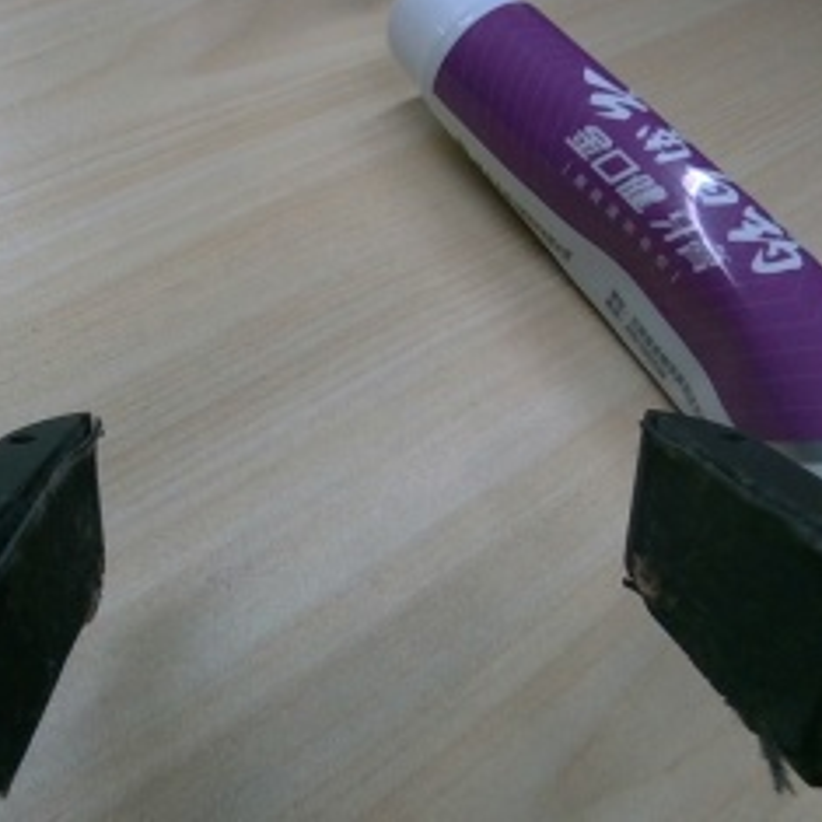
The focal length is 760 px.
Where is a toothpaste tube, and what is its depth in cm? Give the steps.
Location: (764, 348)
Opposite edges: (652, 371), (786, 232)
Size in the image = √((786 − 652)² + (371 − 232)²) = 193 px
Actual size ≈ 3.2 cm
Depth = focal length × actual size / size in the image = 760 × 3.2 / 193 = 12.6 cm
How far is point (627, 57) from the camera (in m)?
0.208
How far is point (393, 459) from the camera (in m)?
0.134
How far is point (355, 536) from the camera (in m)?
0.126
